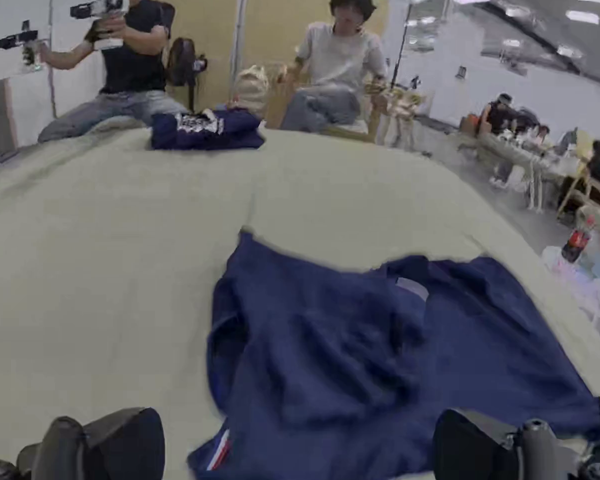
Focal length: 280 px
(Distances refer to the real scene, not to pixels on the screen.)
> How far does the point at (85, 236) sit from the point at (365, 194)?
23.2 inches.
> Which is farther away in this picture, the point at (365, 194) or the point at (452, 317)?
The point at (365, 194).
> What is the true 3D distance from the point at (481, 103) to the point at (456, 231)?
335.4 inches.
